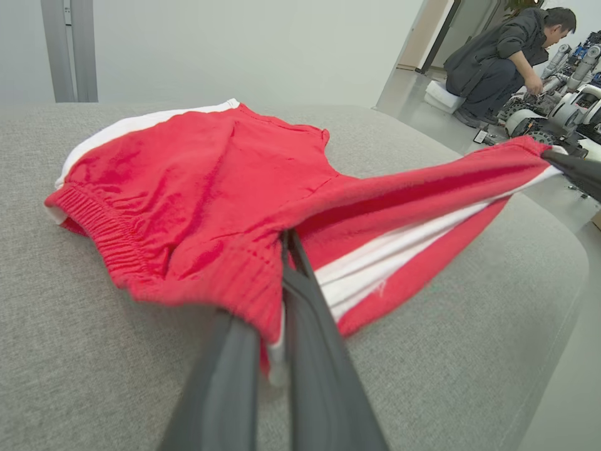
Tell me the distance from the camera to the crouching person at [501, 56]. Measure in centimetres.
About 244.5 cm
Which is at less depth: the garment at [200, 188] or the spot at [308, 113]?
The garment at [200, 188]
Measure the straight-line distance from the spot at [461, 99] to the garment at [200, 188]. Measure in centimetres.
About 322.5 cm
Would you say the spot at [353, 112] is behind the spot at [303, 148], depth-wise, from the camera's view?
Yes
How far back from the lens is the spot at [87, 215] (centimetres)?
About 15.6 cm
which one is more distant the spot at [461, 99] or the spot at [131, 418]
The spot at [461, 99]
